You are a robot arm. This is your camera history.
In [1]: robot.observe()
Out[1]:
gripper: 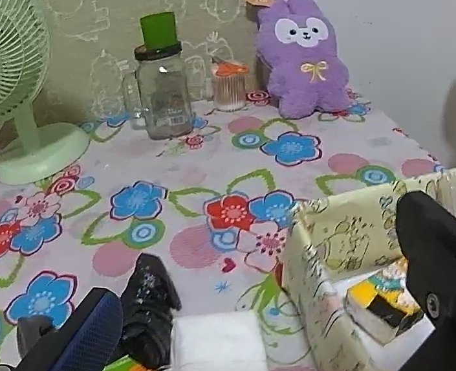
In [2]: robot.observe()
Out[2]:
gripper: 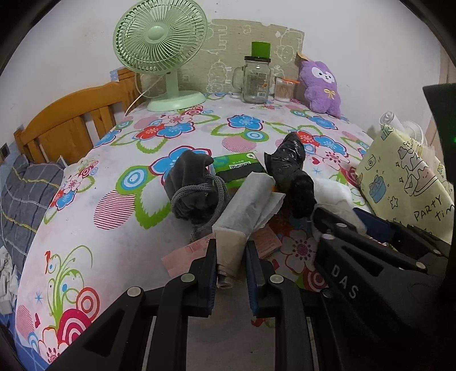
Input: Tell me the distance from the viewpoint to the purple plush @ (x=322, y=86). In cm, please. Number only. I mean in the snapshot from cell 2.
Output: 40.1
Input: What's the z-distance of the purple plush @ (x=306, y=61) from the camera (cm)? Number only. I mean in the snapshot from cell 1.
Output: 59.5
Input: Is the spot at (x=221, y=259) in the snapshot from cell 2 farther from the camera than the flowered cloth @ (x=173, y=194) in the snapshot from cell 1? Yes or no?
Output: no
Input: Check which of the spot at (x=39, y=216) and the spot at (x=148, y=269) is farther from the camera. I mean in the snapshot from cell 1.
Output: spot at (x=39, y=216)
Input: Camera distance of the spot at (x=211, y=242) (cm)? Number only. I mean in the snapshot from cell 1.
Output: 40.6
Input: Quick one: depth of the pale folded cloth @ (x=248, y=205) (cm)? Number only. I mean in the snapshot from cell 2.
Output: 12.4
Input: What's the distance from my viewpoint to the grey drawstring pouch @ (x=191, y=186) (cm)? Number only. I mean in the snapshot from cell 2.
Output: 13.5
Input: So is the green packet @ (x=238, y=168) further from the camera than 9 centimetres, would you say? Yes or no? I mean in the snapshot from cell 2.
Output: yes
